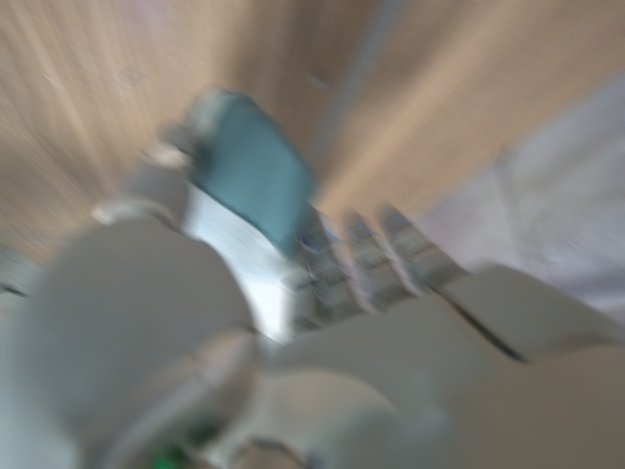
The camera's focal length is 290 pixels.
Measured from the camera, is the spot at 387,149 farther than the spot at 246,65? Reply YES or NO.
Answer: YES
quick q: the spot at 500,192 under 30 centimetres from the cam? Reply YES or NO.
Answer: NO
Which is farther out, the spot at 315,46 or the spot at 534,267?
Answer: spot at 534,267
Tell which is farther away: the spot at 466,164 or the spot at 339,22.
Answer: spot at 466,164
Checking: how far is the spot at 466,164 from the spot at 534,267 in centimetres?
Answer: 16
